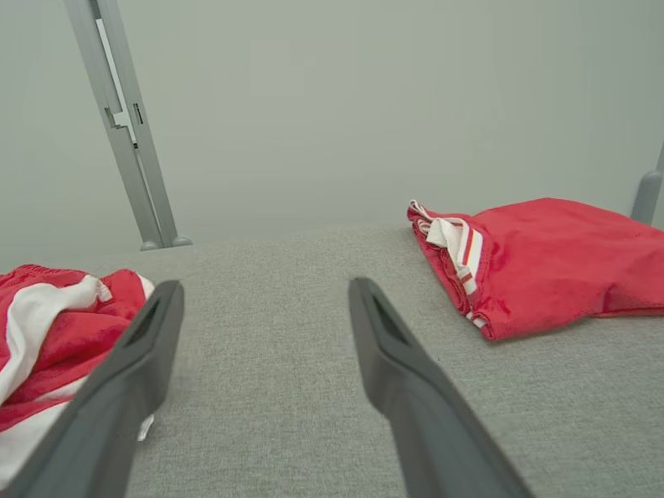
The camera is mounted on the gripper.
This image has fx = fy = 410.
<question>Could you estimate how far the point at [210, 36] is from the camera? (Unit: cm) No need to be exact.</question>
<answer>65 cm</answer>
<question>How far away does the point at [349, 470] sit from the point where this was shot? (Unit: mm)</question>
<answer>214 mm</answer>
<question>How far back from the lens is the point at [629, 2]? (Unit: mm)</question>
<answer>752 mm</answer>
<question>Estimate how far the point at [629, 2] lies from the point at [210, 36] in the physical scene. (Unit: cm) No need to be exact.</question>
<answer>68 cm</answer>
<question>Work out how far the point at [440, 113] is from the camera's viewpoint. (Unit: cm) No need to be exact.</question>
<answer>78 cm</answer>
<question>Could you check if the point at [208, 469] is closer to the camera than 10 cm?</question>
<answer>No</answer>
